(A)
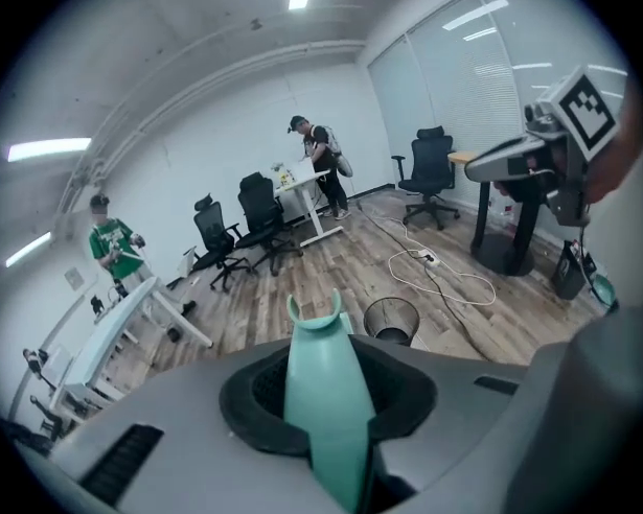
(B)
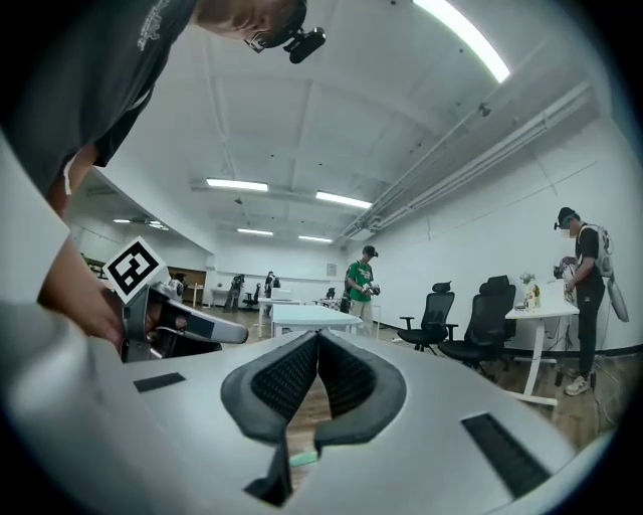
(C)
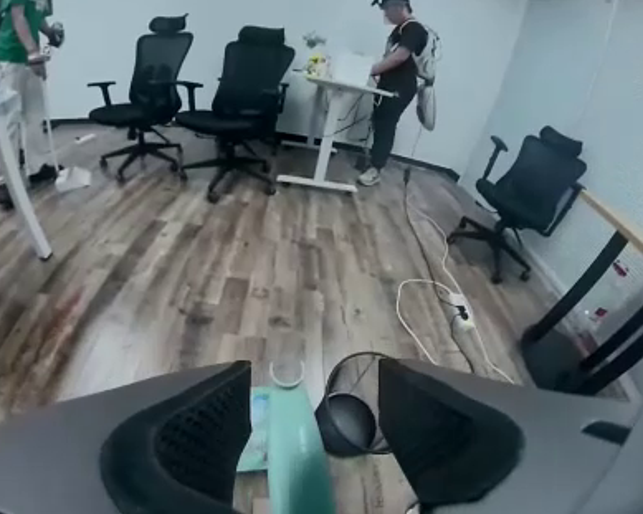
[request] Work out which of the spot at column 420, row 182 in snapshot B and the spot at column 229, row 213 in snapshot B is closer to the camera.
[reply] the spot at column 420, row 182 in snapshot B
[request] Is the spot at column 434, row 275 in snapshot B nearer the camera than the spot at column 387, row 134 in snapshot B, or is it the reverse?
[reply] the spot at column 387, row 134 in snapshot B
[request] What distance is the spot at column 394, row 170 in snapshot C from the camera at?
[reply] 2.55 metres
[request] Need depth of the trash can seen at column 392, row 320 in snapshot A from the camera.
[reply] 0.82 metres
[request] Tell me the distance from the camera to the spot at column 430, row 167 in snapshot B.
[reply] 2.43 metres
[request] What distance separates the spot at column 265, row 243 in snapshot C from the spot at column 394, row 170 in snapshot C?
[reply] 1.91 metres
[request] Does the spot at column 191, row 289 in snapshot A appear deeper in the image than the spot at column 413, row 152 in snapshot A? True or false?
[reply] true
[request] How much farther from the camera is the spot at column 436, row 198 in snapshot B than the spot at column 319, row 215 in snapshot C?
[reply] 0.82 metres
